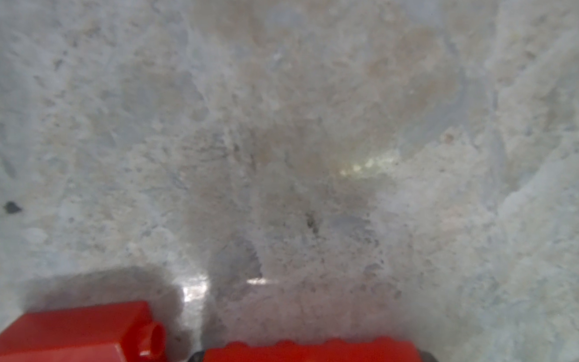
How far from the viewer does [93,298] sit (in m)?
0.092

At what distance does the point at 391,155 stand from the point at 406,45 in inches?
0.95

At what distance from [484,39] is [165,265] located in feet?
0.323

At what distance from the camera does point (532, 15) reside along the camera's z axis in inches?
2.56

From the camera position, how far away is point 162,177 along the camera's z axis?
0.261ft

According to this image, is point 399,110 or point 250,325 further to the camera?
point 250,325

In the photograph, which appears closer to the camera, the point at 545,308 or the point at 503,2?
the point at 503,2

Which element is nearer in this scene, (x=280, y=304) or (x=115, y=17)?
(x=115, y=17)

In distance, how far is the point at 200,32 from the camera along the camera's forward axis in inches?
2.74

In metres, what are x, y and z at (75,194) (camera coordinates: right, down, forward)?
(-0.055, 0.004, 0.082)

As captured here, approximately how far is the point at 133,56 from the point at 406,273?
88mm

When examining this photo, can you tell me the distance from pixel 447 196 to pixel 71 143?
0.319 ft

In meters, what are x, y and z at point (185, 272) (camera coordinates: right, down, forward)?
(-0.030, 0.025, 0.088)

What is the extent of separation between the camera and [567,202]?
0.077 metres

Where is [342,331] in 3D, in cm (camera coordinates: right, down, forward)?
(1.7, 4.6, 9.2)

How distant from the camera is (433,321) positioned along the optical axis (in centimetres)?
9.0

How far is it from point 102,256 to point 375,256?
0.255 feet

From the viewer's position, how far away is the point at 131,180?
0.263 feet

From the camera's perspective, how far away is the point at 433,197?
0.078 meters

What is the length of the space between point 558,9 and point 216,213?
0.093 m

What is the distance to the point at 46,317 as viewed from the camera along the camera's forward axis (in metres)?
0.091
